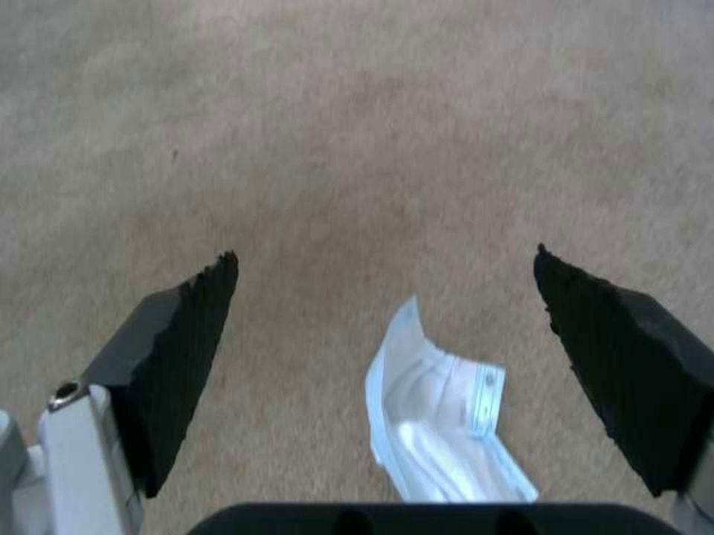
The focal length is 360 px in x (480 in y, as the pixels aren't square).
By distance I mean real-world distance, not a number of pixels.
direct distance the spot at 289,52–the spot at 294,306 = 14 in
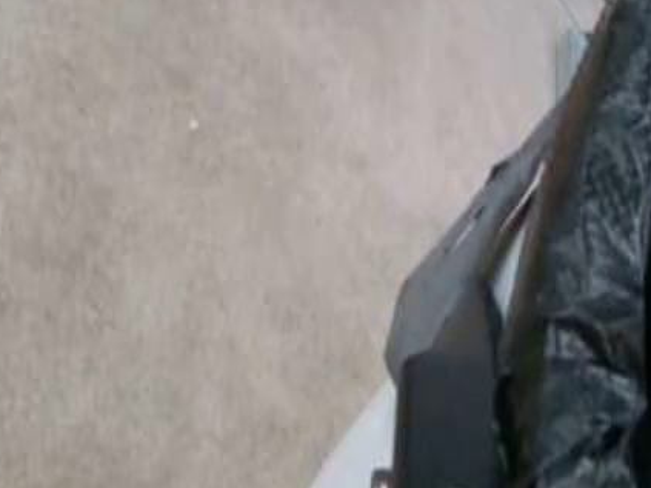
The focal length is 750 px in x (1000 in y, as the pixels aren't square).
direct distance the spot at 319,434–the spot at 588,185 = 25 in
